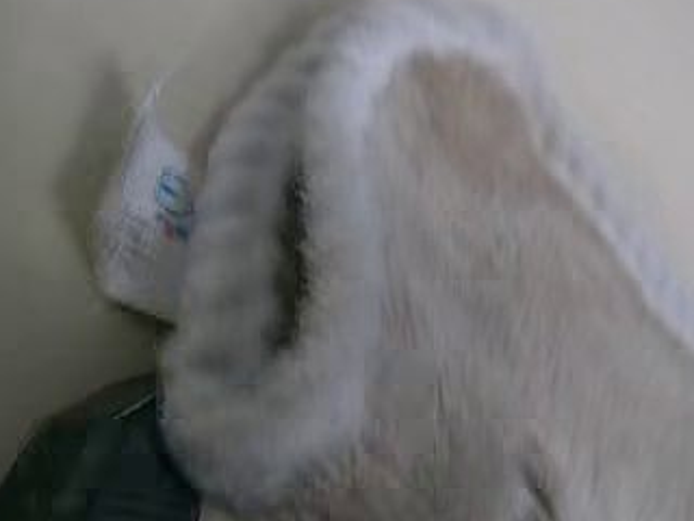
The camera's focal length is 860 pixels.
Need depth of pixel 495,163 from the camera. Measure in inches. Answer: approx. 5.1 in
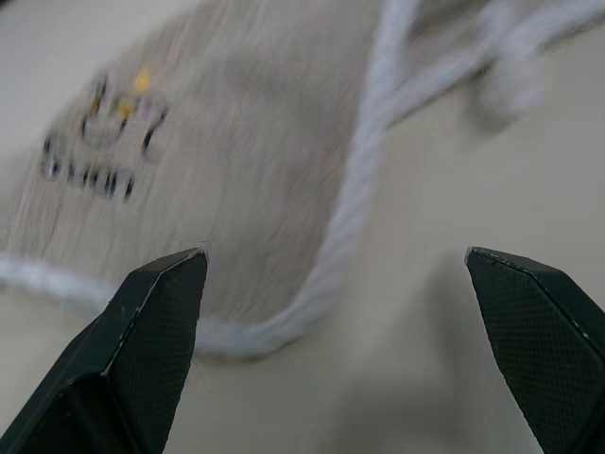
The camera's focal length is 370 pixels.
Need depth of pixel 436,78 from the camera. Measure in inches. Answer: approx. 5.1 in
